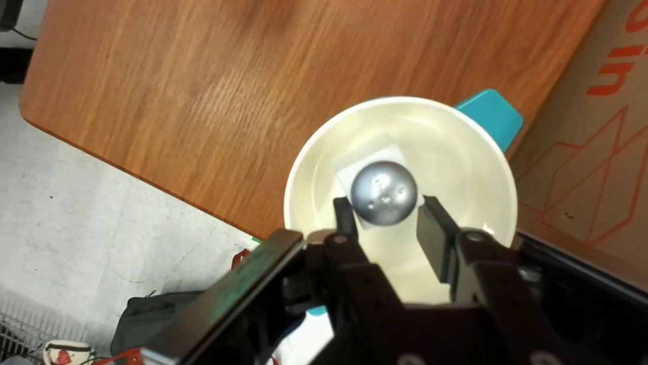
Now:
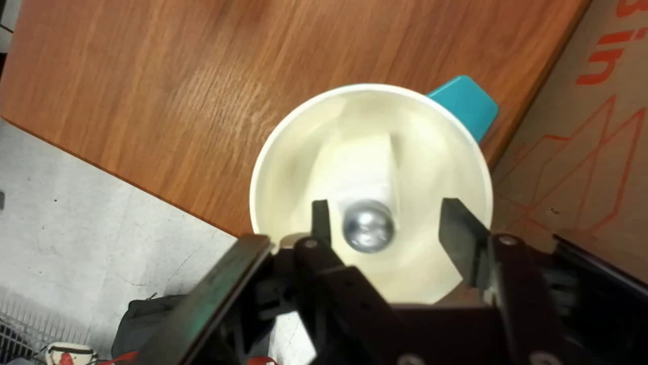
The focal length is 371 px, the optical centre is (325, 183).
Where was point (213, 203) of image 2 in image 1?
[237, 205]
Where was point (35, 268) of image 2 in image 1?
[30, 265]
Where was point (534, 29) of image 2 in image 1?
[550, 42]
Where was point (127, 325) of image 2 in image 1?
[127, 322]
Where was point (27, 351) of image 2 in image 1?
[23, 348]
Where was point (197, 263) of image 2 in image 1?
[195, 260]
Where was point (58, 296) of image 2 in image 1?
[54, 293]
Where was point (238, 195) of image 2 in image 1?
[261, 198]
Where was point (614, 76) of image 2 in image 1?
[626, 88]
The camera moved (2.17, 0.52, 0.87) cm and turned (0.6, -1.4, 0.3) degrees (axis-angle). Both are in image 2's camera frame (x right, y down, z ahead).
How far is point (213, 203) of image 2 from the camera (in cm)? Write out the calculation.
Match in image 1: (237, 205)
Lens distortion: small
Corrected for the turn = (237, 205) rotated by (-0.6, 1.4, -0.3) degrees = (247, 209)
Parallax in x = 247 - 213 = 34 px
Pixels from centre = 247 - 325 = -78 px
Depth = (focal length × move right - pixels from centre × move ahead) / parallax = (371 × 2.17 - (-78) × 0.87) / 34 = (805.07 - (-67.86)) / 34 = 872.93 / 34 = 25.7 cm
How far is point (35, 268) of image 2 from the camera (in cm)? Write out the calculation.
Match in image 1: (30, 265)
Lens distortion: small
Corrected for the turn = (30, 265) rotated by (-0.6, 1.4, -0.3) degrees = (44, 269)
Parallax in x = 44 - 35 = 9 px, too small to triangulate
Depth by eye ≈ 112.0 cm
